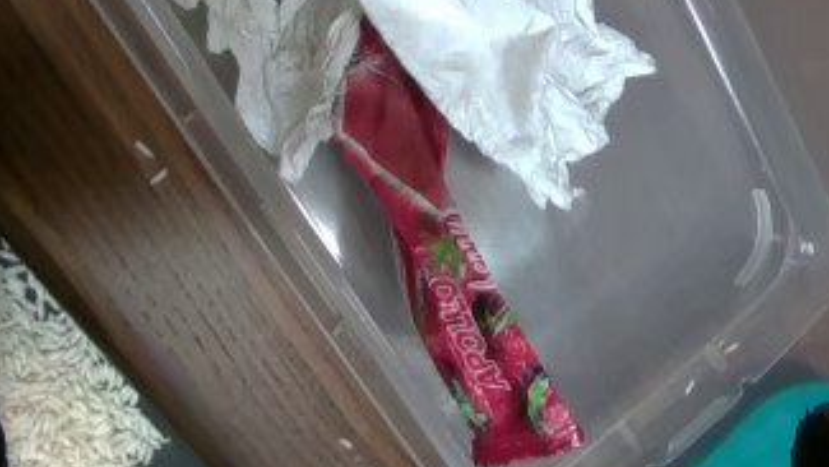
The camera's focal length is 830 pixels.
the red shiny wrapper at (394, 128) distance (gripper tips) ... 153 millimetres
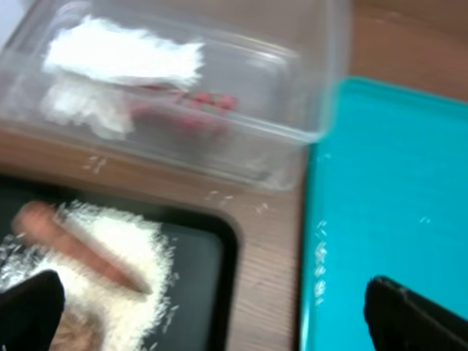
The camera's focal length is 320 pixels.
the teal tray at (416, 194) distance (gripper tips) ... 319 millimetres
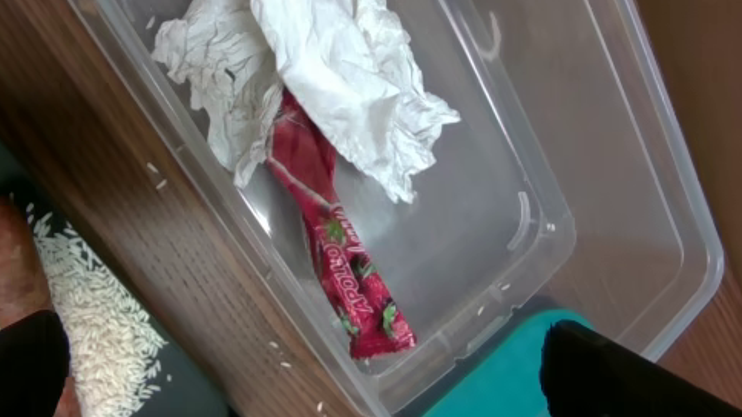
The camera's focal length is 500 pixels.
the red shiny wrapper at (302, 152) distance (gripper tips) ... 155 millimetres
